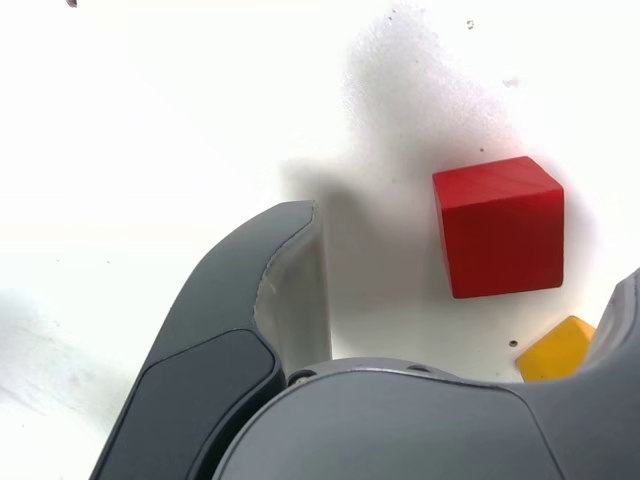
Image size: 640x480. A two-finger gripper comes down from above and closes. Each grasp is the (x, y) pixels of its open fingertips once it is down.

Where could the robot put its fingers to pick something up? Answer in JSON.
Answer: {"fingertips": [[411, 226], [566, 202]]}

